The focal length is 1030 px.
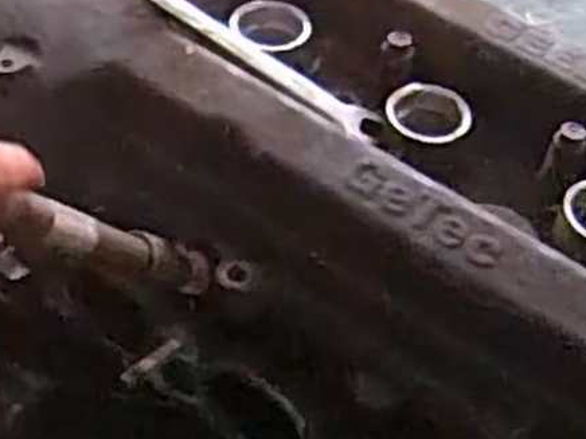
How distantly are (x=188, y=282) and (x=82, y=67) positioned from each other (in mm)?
105

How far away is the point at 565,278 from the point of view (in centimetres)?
38.2

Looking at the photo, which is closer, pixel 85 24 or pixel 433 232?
pixel 433 232

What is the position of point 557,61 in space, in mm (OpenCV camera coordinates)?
(117, -71, 450)

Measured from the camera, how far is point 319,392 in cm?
44.9

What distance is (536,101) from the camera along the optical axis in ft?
1.48

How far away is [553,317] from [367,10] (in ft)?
0.60

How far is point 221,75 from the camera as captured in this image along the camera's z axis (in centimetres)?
44.4

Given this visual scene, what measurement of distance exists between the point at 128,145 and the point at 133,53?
41 mm

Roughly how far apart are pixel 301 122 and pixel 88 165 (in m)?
0.10

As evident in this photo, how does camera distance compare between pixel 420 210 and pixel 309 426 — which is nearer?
pixel 420 210

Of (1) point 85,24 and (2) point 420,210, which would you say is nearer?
(2) point 420,210

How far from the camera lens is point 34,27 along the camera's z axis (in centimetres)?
47.2

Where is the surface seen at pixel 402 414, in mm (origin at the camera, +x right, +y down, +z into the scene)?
(47, 82, 436)

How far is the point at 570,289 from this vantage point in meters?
0.38

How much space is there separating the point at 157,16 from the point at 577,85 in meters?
0.19

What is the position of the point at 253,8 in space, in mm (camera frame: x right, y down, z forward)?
(-19, -100, 489)

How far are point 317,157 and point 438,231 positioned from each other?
2.33 inches

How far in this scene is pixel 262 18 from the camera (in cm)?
49.0

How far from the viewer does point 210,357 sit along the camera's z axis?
46.7 centimetres

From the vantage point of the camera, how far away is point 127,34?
0.46 metres
